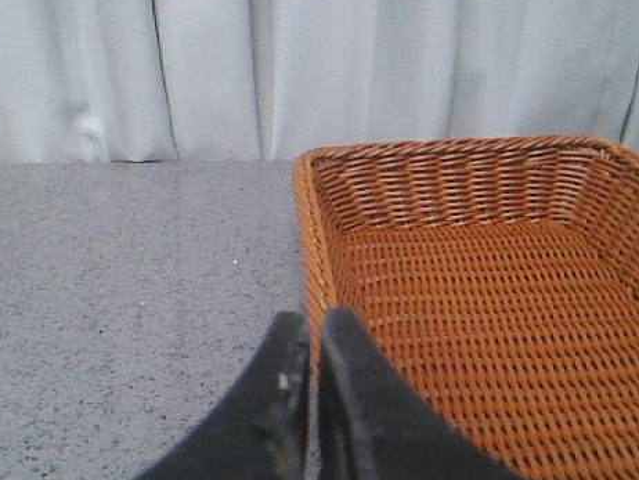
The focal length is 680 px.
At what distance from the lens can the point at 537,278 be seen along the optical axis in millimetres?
444

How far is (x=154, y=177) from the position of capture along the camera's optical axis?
24.47 inches

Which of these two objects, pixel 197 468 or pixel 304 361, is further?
pixel 304 361

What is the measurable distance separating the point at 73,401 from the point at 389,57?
0.403m

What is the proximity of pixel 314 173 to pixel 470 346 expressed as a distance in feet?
0.547

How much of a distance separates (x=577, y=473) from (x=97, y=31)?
19.52 inches

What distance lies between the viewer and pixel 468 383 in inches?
13.97

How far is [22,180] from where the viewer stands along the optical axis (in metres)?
0.613

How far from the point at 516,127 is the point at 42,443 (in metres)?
0.489

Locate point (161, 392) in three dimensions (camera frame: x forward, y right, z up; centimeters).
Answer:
(36.6, -8.4, -8.0)

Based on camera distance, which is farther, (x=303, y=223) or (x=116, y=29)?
(x=116, y=29)

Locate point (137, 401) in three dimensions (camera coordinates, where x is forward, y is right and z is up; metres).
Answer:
(0.359, -0.094, -0.083)

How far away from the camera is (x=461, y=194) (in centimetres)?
50.9

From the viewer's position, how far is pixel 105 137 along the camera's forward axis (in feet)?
2.094

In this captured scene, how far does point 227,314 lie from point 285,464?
366 mm

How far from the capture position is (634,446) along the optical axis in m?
0.318

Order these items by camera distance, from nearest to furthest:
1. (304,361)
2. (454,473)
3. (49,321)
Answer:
1. (454,473)
2. (304,361)
3. (49,321)

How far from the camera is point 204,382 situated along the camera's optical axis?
1.223 ft

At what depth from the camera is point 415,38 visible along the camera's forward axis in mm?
607

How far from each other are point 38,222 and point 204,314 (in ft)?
0.651

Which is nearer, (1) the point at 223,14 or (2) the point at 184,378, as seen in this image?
(2) the point at 184,378

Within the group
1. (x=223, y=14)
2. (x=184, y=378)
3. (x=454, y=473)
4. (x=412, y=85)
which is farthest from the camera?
(x=412, y=85)

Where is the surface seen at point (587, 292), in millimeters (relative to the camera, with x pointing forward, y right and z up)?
(428, 165, -32)
